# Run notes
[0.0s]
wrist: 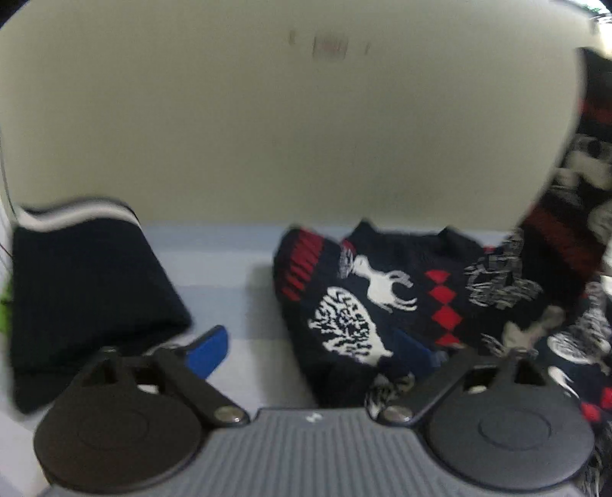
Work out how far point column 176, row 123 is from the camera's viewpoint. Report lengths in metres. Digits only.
0.268
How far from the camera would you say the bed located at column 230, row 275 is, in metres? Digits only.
0.285
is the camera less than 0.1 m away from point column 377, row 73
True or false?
False.
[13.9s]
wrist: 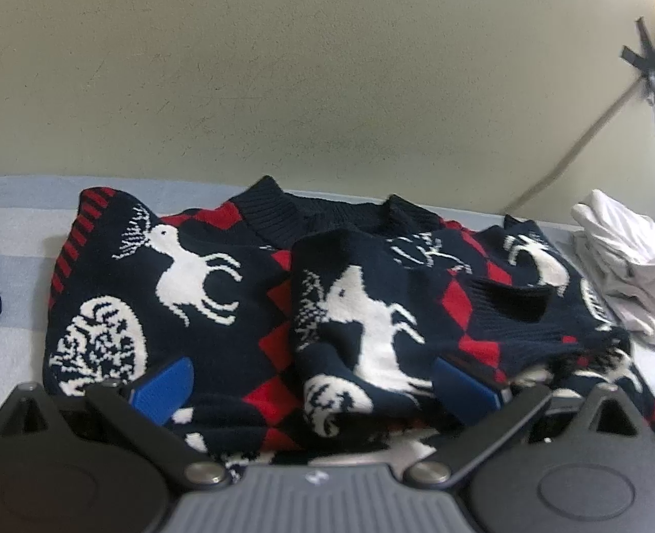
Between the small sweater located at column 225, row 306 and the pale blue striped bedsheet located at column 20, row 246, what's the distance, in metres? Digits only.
0.159
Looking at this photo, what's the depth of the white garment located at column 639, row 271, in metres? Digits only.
0.265
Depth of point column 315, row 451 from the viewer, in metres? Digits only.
0.135
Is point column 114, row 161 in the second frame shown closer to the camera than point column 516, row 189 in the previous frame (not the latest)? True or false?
True.
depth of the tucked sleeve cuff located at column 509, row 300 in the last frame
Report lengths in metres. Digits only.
0.211
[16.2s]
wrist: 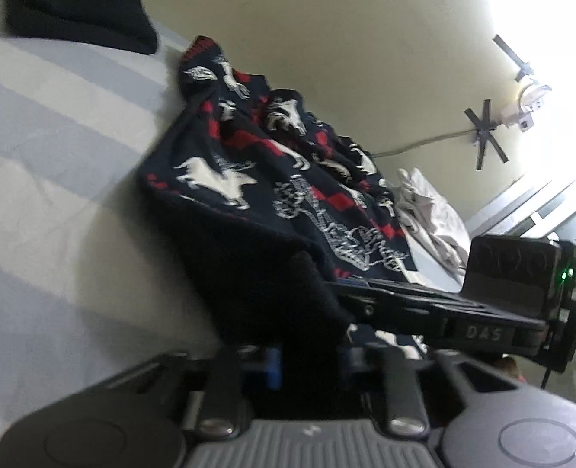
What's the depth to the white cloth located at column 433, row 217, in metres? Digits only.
0.533
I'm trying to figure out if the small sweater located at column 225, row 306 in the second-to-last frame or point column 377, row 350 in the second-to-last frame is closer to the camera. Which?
point column 377, row 350 in the second-to-last frame
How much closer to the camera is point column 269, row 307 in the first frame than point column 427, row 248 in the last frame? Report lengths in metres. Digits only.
0.274
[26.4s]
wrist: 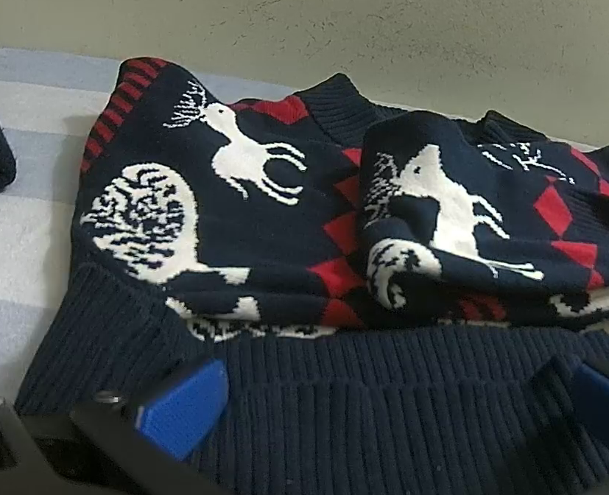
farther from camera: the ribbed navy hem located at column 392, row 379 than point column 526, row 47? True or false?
False.
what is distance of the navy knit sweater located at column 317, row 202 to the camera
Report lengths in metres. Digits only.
0.240
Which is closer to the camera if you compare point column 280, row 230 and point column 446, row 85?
point column 280, row 230
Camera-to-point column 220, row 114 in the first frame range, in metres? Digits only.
0.270
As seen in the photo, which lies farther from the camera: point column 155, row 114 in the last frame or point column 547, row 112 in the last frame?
point column 547, row 112 in the last frame
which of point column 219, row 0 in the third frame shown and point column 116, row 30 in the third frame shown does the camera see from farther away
point column 219, row 0 in the third frame shown
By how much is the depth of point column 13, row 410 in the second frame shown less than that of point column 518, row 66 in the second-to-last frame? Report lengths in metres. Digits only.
0.441
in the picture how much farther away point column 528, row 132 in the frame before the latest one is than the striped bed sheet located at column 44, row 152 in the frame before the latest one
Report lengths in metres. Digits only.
0.471
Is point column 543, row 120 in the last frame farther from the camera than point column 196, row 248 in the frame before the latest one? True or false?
True.
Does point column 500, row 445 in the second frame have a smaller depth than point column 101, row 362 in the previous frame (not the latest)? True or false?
True.
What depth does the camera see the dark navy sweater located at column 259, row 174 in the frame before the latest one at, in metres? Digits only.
0.283
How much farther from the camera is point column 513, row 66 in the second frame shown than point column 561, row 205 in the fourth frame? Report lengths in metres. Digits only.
0.065
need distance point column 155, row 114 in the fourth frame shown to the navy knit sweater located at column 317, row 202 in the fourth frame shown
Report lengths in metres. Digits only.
0.087
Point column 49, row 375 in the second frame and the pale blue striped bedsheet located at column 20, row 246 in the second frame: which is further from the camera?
pale blue striped bedsheet located at column 20, row 246 in the second frame
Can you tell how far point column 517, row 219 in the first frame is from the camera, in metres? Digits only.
0.376
